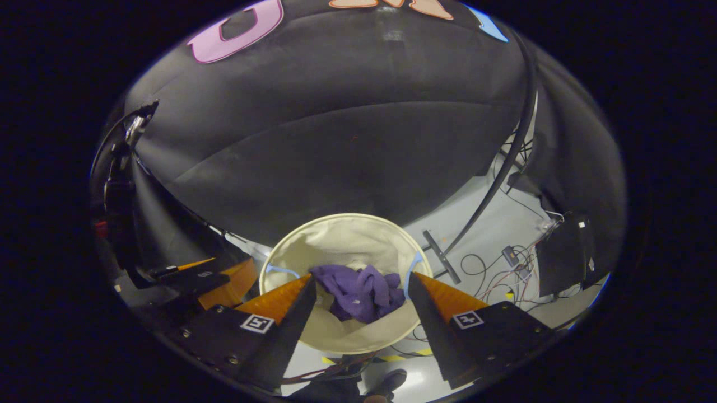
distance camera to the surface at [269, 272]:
0.357 metres
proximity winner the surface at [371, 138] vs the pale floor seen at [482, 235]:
the surface at [371, 138]
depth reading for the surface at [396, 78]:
0.329 metres
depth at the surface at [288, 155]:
0.444 metres
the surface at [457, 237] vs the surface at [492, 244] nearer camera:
the surface at [457, 237]
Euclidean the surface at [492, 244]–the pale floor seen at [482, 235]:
0.093 metres
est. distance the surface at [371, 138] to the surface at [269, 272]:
0.471 metres
